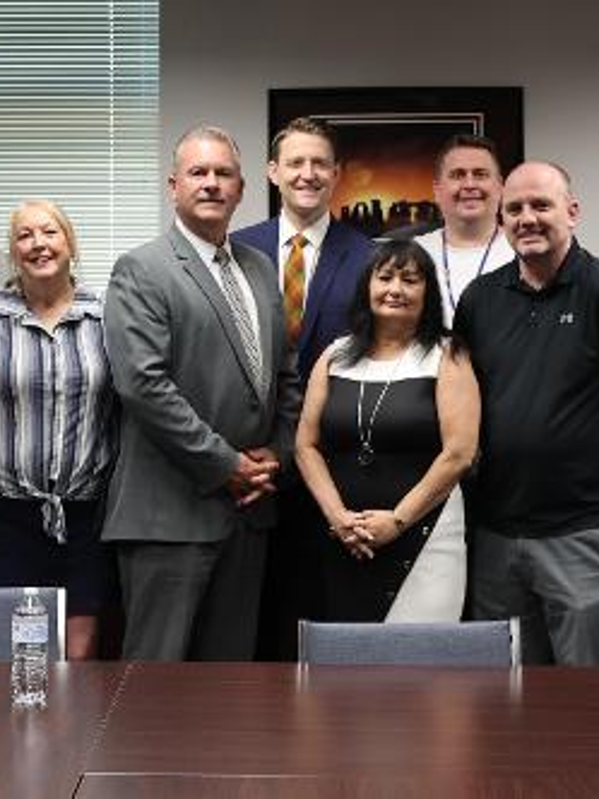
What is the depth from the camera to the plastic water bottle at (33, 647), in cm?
327.9
